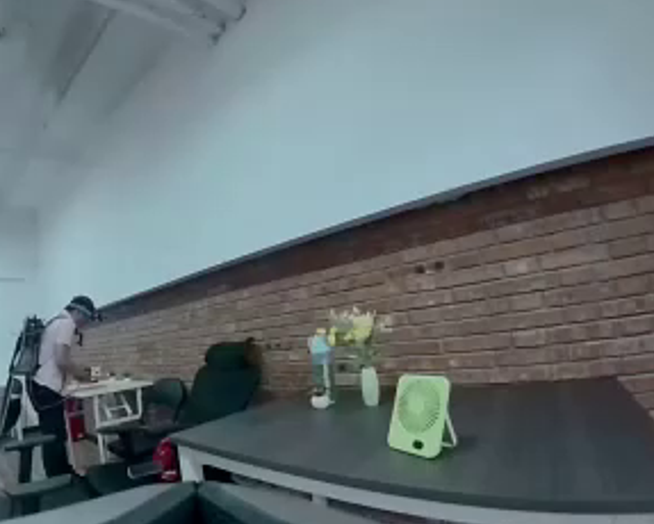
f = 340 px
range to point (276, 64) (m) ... 1.66
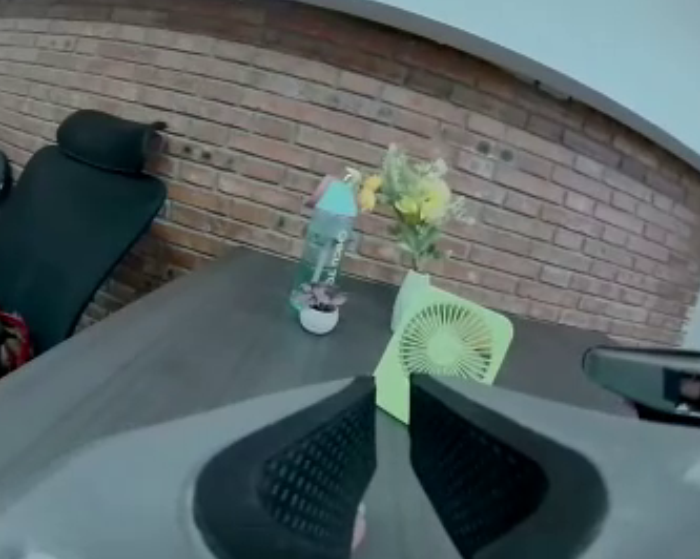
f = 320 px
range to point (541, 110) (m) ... 0.73
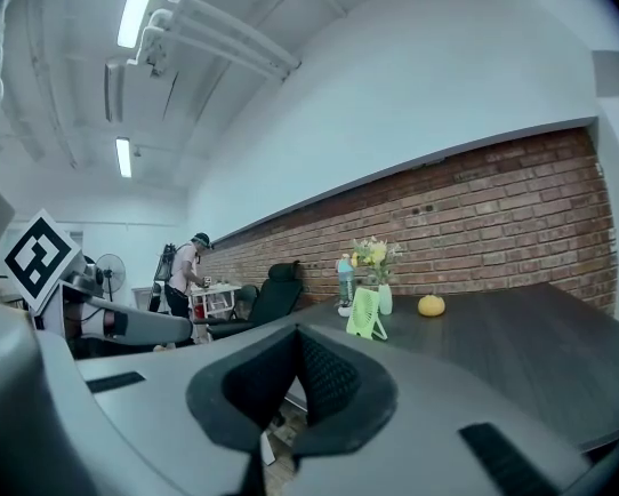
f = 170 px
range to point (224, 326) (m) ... 0.75
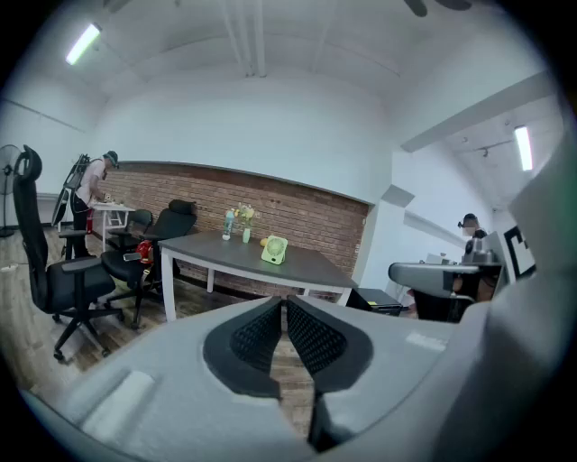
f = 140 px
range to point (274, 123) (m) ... 1.27
